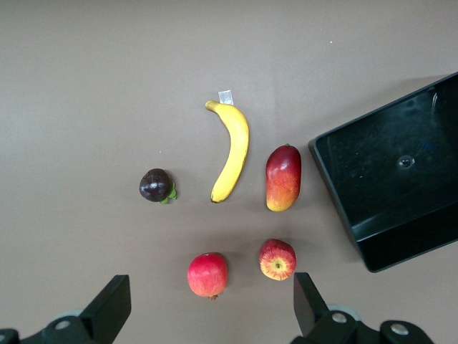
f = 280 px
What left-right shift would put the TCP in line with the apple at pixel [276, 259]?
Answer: Right by 91 mm
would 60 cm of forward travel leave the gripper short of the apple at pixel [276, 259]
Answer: No
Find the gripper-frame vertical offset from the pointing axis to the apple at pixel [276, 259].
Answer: Down by 117 mm
